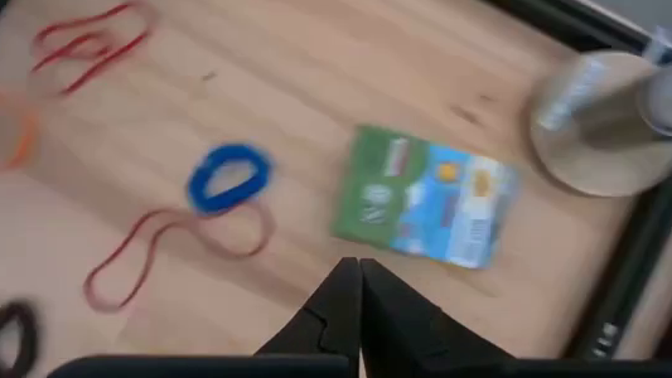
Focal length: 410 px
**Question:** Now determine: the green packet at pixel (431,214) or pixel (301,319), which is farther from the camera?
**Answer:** The green packet at pixel (431,214) is the more distant one.

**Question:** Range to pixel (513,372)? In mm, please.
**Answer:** 34 mm.

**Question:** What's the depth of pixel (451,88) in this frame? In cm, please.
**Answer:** Approximately 29.8 cm.

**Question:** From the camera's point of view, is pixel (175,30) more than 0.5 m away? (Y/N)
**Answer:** N

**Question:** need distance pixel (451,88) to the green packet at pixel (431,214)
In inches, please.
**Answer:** Close to 3.9 in.

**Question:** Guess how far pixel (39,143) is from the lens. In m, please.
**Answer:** 0.283 m.

